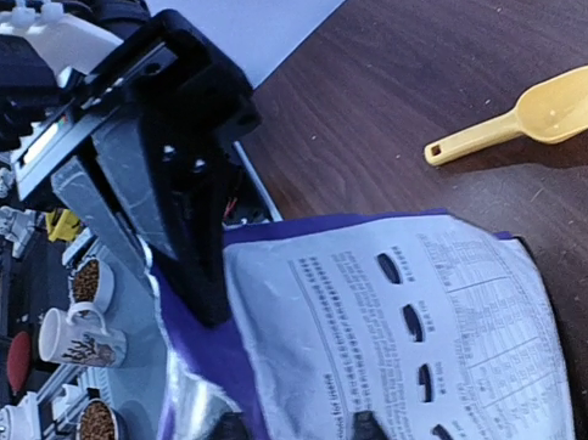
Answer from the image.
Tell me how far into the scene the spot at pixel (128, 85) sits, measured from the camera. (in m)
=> 0.138
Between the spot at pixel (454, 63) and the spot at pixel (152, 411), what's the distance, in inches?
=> 26.1
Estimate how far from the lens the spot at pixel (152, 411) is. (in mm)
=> 575
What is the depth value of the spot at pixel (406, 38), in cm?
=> 53.6
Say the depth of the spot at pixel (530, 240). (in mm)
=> 349
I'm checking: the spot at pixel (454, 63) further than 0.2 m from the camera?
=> Yep
